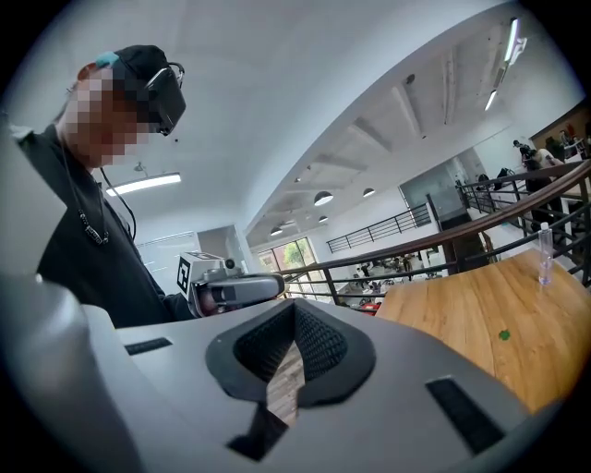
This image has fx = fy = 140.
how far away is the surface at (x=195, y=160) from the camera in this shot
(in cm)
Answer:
Roughly 213.2 cm.
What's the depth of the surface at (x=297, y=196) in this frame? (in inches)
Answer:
Roughly 211.6 in from the viewpoint.
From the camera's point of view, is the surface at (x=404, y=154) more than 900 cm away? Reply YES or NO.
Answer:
NO
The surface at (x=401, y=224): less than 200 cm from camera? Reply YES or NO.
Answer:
NO
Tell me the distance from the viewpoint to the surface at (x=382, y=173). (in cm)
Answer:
Its depth is about 482.2 cm.
